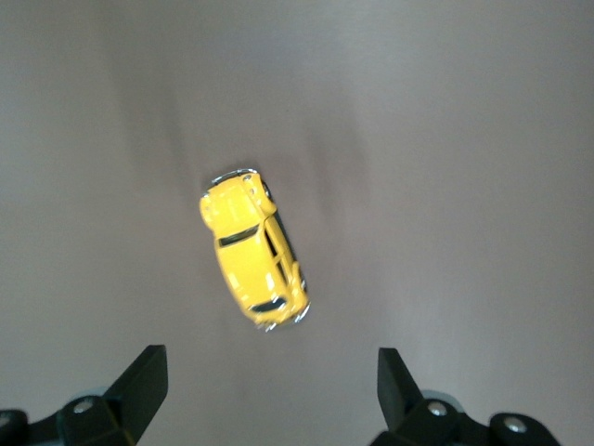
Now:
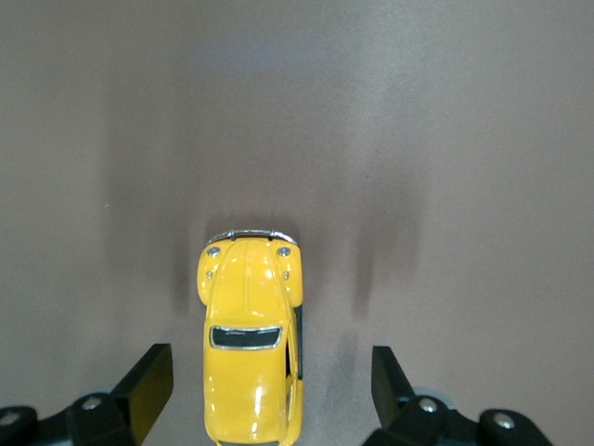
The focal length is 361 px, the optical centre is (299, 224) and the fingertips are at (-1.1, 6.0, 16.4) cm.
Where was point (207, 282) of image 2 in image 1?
[209, 215]
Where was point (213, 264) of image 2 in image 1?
[208, 203]
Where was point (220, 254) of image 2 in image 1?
[211, 195]
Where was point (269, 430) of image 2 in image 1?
[279, 289]
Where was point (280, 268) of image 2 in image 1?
[247, 188]
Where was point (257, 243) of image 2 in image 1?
[231, 180]
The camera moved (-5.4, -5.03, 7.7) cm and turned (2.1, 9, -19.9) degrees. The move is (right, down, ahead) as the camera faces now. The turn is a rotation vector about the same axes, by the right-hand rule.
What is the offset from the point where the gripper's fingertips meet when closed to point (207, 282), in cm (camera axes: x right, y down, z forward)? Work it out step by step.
Same point in image 1: (209, 215)
Lens distortion: small
Without the rotation = (209, 215) rotated by (-2.1, -9, 19.9) degrees = (154, 186)
Disparity in y = 186 - 282 = -96 px
Pixels from centre = 186 - 224 = -38 px
Depth = (focal length * move down - pixels from centre * move ahead) / disparity = (361 * (-5.03) - (-38) * 7.7) / (-96) = (-1815.83 - (-292.6)) / (-96) = -1523.23 / (-96) = 15.9 cm
Right of the camera = (x - centre x) * depth / focal length = (207 - 299) * 15.9 / 361 = -4.1 cm
Down from the camera = (y - centre y) * depth / focal length = (282 - 224) * 15.9 / 361 = 2.6 cm
From the fingertips = (right, down, depth) - fingertips = (-4.1, 2.6, 15.9) - (-1.1, 6.0, 16.4) = (-3.0, -3.4, -0.5) cm
Between the fingers? no
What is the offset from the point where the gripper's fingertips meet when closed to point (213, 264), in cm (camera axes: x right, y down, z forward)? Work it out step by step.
Same point in image 1: (208, 203)
Lens distortion: small
Without the rotation = (208, 203) rotated by (-2.1, -9, 19.9) degrees = (157, 174)
Disparity in y = 174 - 264 = -90 px
Pixels from centre = 174 - 224 = -50 px
Depth = (focal length * move down - pixels from centre * move ahead) / disparity = (361 * (-5.03) - (-50) * 7.7) / (-90) = (-1815.83 - (-385)) / (-90) = -1430.83 / (-90) = 15.9 cm
Right of the camera = (x - centre x) * depth / focal length = (213 - 299) * 15.9 / 361 = -3.8 cm
Down from the camera = (y - centre y) * depth / focal length = (264 - 224) * 15.9 / 361 = 1.8 cm
From the fingertips = (right, down, depth) - fingertips = (-3.8, 1.8, 15.9) - (-1.1, 6.0, 16.4) = (-2.7, -4.2, -0.5) cm
Between the fingers? no
